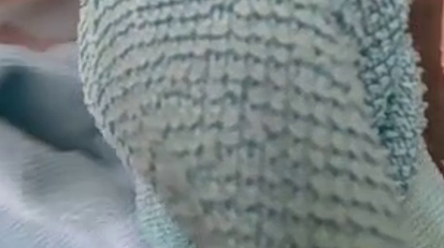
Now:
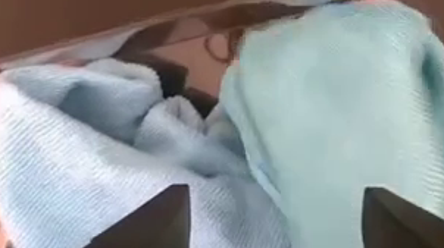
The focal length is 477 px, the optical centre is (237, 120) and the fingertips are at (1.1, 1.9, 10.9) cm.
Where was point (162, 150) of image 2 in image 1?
[119, 167]
